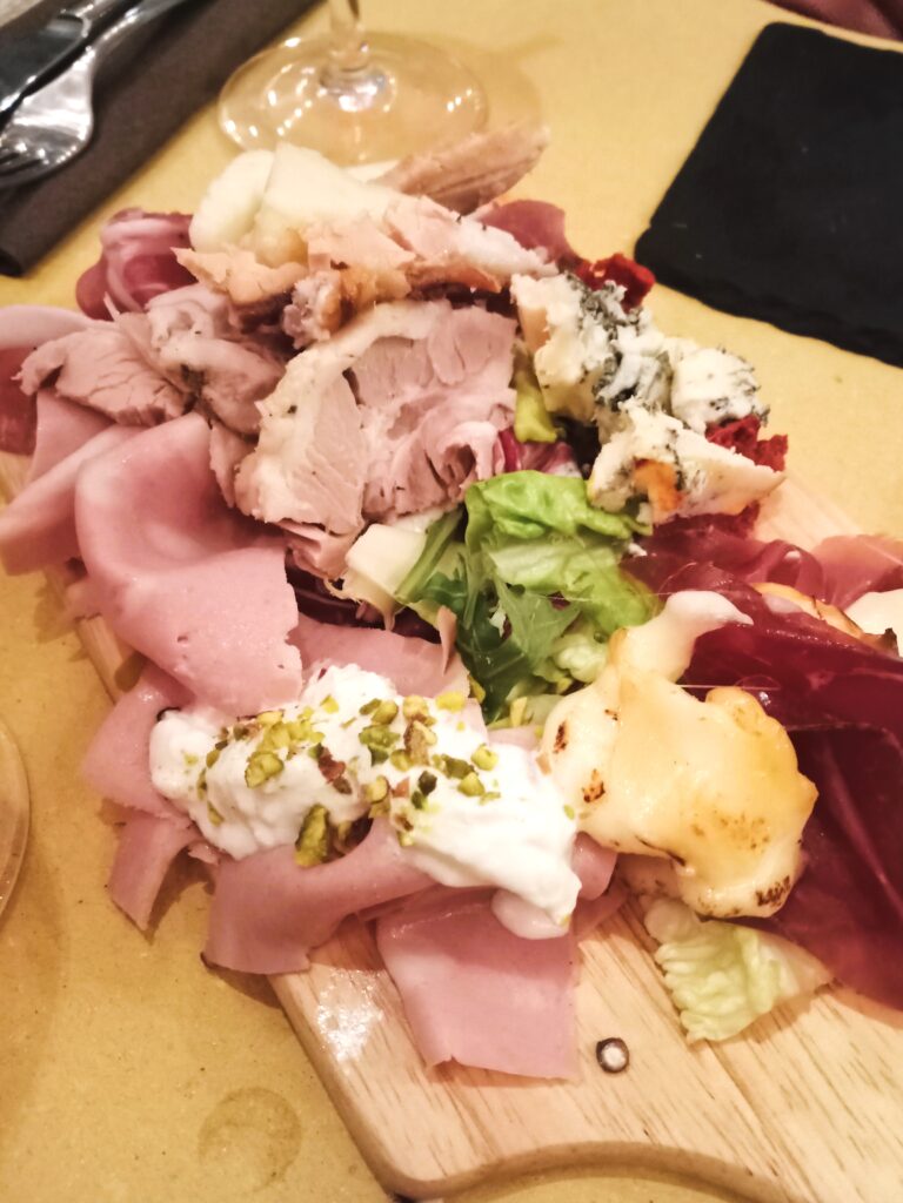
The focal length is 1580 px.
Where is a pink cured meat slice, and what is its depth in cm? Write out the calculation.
Pixel: (187, 570)
Opposite edges: (102, 436), (266, 705)
Size in pixels = √((266 − 102)² + (705 − 436)²) = 315 px
Actual size ≈ 7.2 cm
Distance = focal length × actual size / size in pixels = 1580 × 7.2 / 315 = 36.1 cm
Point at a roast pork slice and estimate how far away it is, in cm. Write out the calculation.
Pixel: (383, 418)
Opposite edges: (241, 508), (513, 335)
Size in pixels = √((513 − 241)² + (508 − 335)²) = 322 px
Actual size ≈ 7.8 cm
Distance = focal length × actual size / size in pixels = 1580 × 7.8 / 322 = 38.3 cm
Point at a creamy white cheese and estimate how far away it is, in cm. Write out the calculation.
Pixel: (374, 773)
Opposite edges: (154, 734), (573, 828)
Size in pixels = √((573 − 154)² + (828 − 734)²) = 429 px
Actual size ≈ 9.0 cm
Distance = focal length × actual size / size in pixels = 1580 × 9.0 / 429 = 33.1 cm
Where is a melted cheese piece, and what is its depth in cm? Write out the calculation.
Pixel: (683, 768)
Opposite edges: (613, 642), (774, 908)
Size in pixels = √((774 − 613)² + (908 − 642)²) = 311 px
Actual size ≈ 6.4 cm
Distance = focal length × actual size / size in pixels = 1580 × 6.4 / 311 = 32.5 cm
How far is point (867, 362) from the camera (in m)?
0.471
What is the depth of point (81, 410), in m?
0.401
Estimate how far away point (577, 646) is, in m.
0.363
